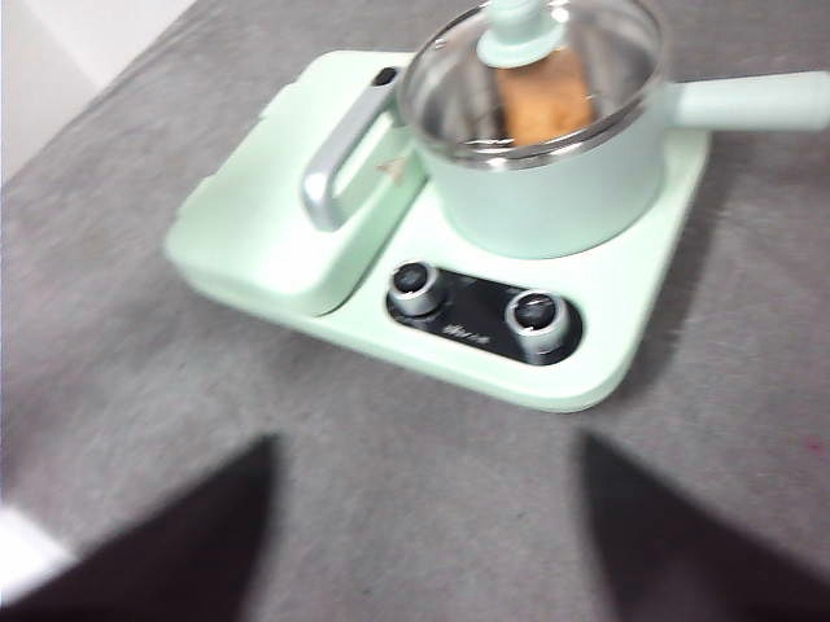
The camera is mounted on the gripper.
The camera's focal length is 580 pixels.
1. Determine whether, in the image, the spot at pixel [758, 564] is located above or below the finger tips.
In the image, the spot at pixel [758, 564] is below the finger tips.
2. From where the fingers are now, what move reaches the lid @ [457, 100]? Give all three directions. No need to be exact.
About 1 in to the right, 2 in up and 12 in forward.
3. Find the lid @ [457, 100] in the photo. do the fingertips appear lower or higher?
In the photo, the fingertips appear lower than the lid @ [457, 100].
